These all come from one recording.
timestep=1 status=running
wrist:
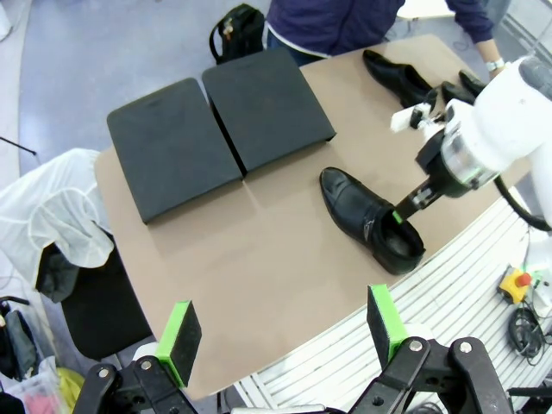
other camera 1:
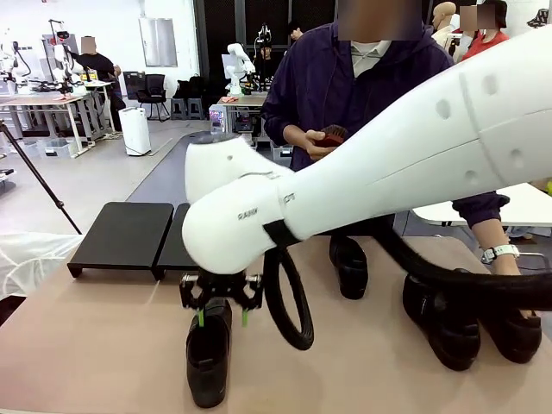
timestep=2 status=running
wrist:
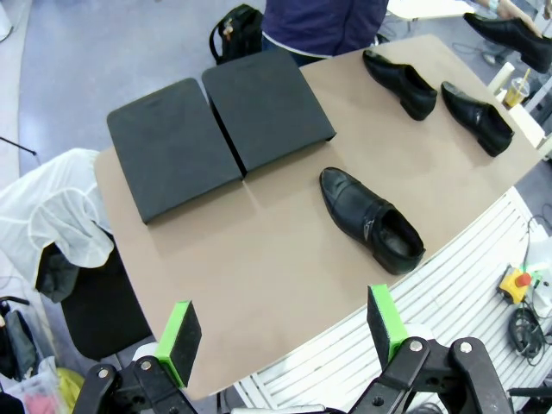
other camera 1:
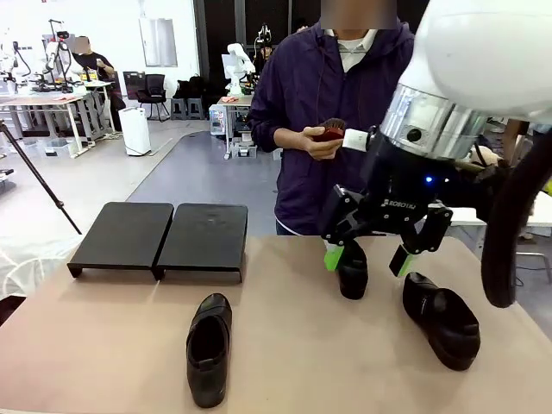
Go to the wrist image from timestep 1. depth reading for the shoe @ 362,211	587 mm
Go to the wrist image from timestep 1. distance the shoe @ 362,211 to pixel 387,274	143 mm
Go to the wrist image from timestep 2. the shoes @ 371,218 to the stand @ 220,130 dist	354 mm
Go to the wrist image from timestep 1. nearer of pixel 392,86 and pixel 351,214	Pixel 351,214
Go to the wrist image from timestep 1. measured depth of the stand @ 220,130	637 mm
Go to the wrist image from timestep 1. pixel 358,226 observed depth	591 mm
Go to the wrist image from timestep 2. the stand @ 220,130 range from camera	635 mm
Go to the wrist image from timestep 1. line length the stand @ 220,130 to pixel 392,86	473 mm
